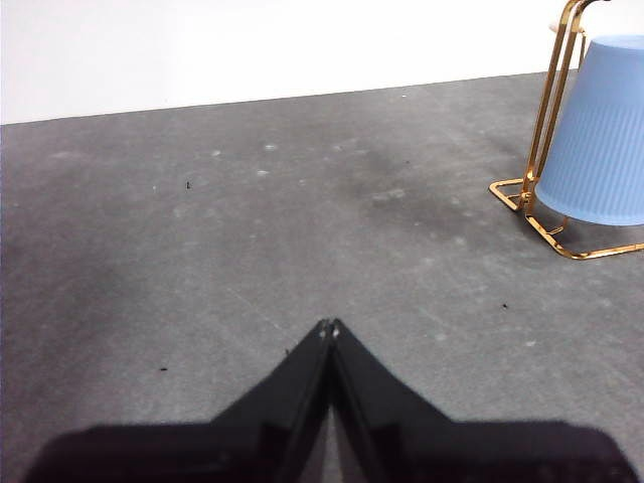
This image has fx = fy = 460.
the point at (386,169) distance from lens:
49.8 centimetres
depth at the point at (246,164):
52.1 centimetres
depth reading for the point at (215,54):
67.4 centimetres
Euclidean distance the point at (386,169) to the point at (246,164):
16.0 centimetres
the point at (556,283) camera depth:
33.0 centimetres
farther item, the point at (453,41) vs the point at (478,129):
The point at (453,41)
